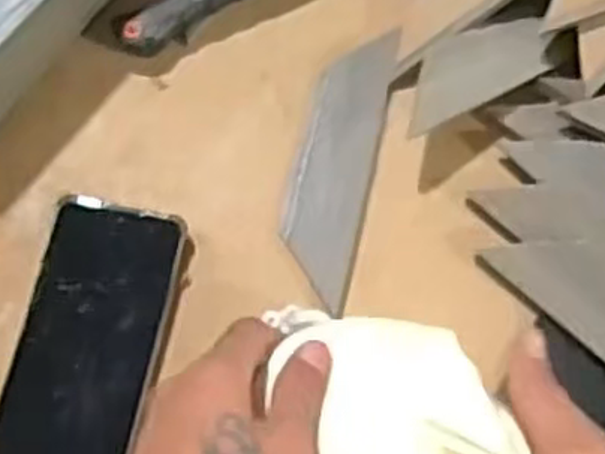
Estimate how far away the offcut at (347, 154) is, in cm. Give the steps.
Edges: (392, 30), (327, 311)
True size ≈ 17.4 cm
Size in the image = √((392 - 327)² + (311 - 30)²) = 288 px
Focal length ≈ 990 px
Depth = focal length × true size / size in the image = 990 × 17.4 / 288 = 59.8 cm
